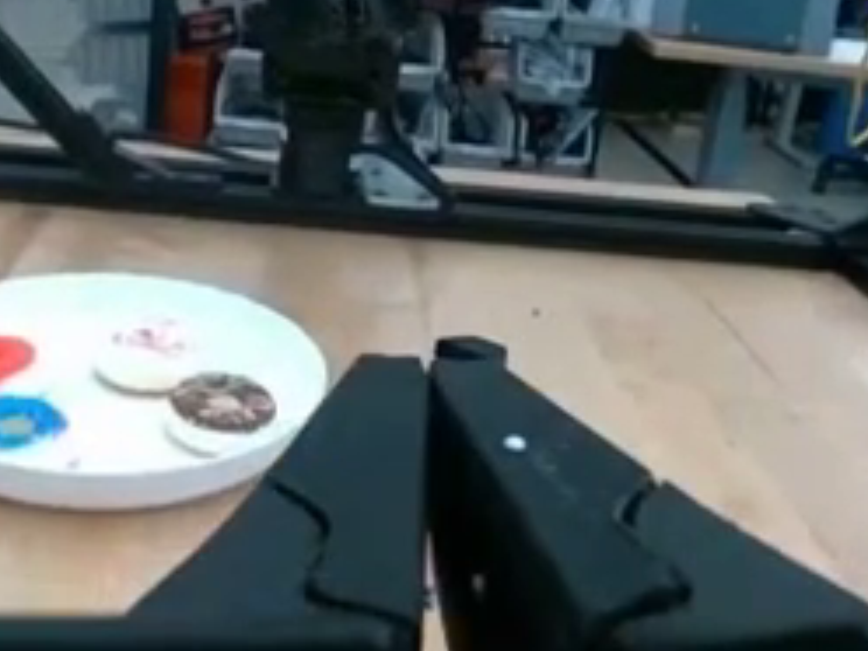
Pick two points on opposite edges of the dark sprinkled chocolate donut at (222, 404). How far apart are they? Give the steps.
Real size ≈ 4.3 cm
Opposite edges: (173, 402), (274, 402)
Size in the image = 274 - 173 = 101 px
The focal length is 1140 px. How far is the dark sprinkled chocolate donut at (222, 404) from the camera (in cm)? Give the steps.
Distance = focal length * real size / size in the image = 1140 * 4.3 / 101 = 48.5 cm
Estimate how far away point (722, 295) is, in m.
0.707
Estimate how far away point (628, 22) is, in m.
2.230
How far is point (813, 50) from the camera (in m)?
2.219
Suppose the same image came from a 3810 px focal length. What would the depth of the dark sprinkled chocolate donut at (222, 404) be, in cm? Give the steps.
Distance = focal length * real size / size in the image = 3810 * 4.3 / 101 = 162.2 cm
